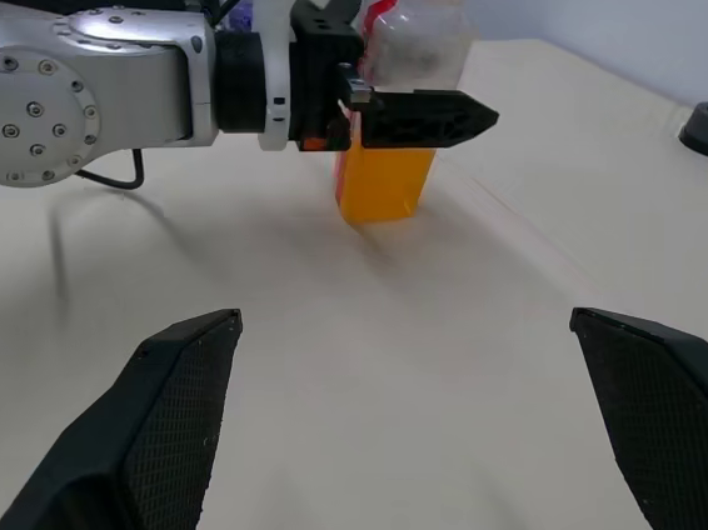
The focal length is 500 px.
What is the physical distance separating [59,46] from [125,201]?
0.143 meters

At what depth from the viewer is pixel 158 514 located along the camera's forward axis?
0.209ft

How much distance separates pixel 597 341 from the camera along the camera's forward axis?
0.303ft

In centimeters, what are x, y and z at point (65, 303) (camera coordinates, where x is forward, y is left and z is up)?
(24.9, 14.6, -1.9)

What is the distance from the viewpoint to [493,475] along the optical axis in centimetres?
20.2

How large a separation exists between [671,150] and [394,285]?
0.401 metres

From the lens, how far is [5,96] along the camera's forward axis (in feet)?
0.617

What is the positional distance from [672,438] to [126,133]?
22.9 cm

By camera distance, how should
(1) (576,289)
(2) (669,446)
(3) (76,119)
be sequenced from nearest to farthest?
(2) (669,446) < (3) (76,119) < (1) (576,289)

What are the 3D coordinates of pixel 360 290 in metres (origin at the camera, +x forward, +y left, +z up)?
(0.285, -0.004, -0.015)

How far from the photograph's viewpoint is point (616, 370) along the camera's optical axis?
0.086 m

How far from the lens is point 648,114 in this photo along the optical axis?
597 millimetres

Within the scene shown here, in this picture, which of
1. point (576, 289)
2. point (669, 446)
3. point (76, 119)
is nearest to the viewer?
point (669, 446)

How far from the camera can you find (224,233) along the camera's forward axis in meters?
0.311

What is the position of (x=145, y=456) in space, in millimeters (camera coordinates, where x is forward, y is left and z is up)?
(61, 26, -24)

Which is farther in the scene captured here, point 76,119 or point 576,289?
point 576,289

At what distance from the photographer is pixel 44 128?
199mm

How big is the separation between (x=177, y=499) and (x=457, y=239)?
292mm

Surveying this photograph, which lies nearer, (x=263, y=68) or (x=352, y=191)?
(x=263, y=68)

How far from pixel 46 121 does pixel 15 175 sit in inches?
1.17

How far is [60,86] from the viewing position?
196 millimetres

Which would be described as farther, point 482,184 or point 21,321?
point 482,184

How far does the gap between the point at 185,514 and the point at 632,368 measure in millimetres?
75
